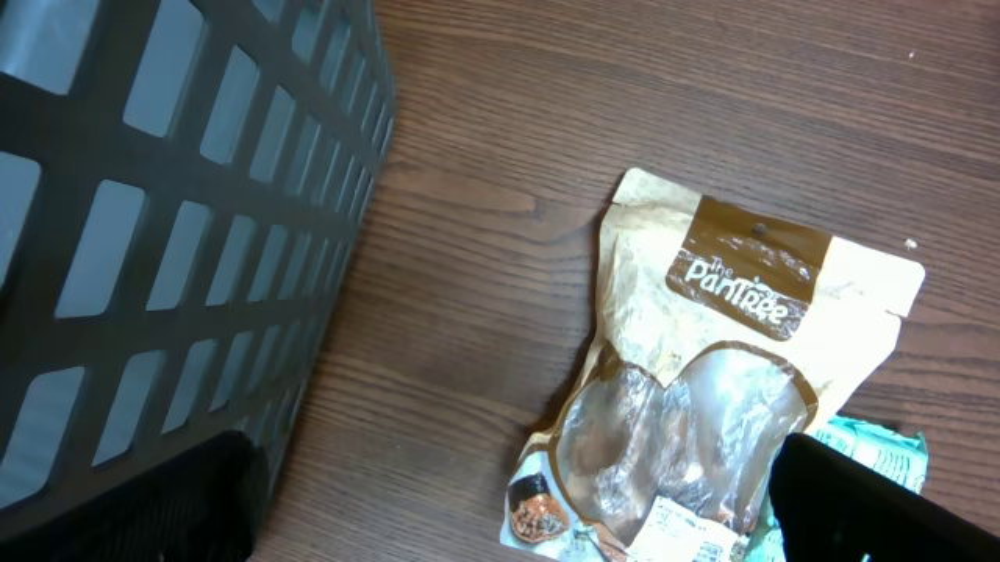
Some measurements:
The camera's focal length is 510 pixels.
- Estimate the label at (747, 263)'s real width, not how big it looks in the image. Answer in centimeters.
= 7.0
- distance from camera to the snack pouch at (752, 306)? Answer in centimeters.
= 25.9
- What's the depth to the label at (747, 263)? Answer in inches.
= 10.3
